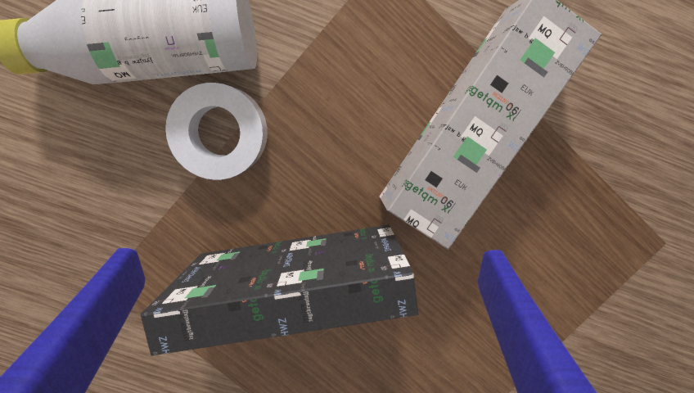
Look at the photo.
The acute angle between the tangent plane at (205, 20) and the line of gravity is 87 deg.
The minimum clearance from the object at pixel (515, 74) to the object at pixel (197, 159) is 8.4 cm.
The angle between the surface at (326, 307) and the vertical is 90 deg.
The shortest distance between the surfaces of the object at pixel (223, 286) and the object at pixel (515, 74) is 1.3 cm.
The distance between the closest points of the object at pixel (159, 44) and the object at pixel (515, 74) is 11.1 cm.
